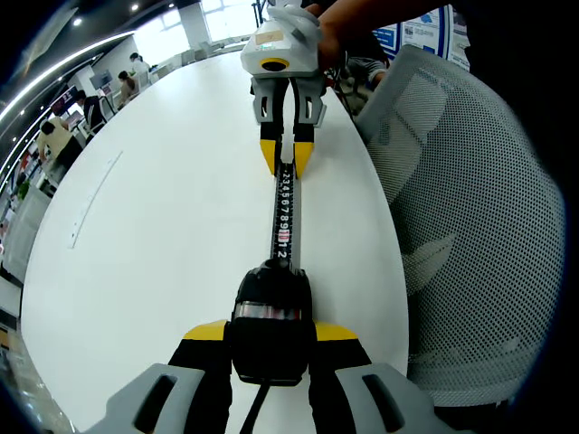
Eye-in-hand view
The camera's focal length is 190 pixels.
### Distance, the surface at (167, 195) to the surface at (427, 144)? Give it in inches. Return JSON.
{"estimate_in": 14.9}

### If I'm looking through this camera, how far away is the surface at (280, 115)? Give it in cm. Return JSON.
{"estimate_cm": 21.2}

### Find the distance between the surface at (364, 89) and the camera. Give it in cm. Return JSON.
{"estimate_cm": 155.0}

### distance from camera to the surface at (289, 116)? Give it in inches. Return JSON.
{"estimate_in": 12.8}

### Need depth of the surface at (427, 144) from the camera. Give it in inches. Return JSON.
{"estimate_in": 6.6}

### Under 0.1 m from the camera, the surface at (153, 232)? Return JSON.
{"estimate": false}

